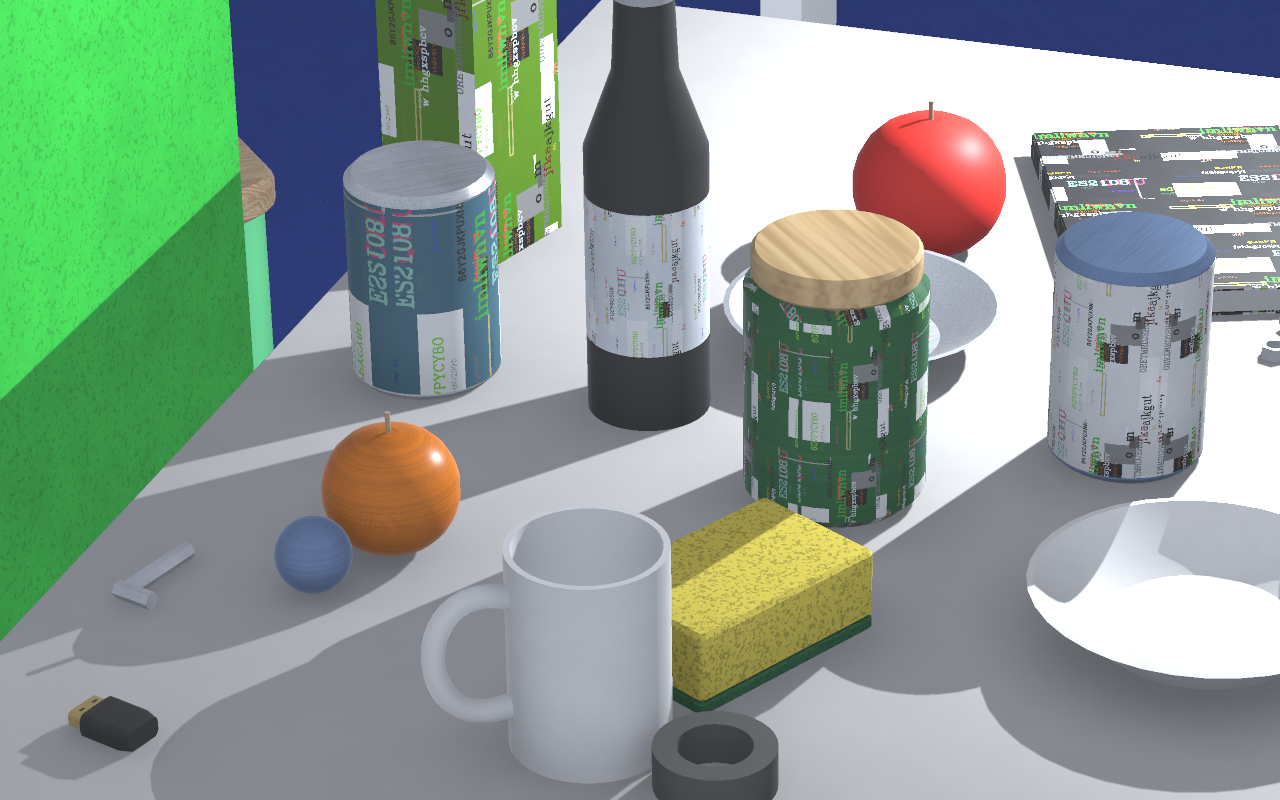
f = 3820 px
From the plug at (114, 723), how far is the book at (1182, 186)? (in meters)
0.73 m

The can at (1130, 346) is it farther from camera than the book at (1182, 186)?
no

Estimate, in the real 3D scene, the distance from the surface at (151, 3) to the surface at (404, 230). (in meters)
0.56 m

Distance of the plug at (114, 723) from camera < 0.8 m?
no

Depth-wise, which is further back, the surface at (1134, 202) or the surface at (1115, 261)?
the surface at (1134, 202)

